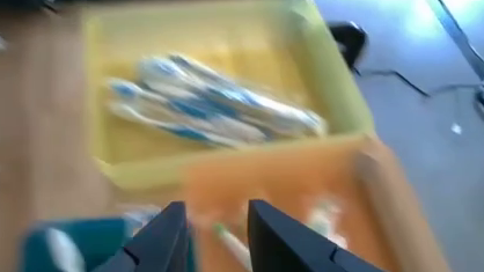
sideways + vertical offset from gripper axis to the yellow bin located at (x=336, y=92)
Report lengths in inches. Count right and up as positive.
(6, -1)
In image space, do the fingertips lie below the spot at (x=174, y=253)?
no
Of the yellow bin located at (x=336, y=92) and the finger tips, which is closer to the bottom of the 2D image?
the finger tips
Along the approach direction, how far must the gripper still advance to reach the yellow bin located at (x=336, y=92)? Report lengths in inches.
11
